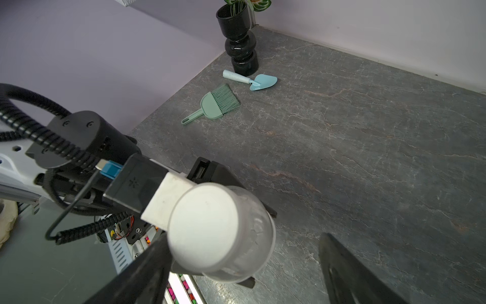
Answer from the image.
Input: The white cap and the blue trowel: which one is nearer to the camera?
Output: white cap
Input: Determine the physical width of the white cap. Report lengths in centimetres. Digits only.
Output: 3.9
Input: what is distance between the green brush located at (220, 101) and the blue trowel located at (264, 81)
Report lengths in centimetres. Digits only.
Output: 15.5
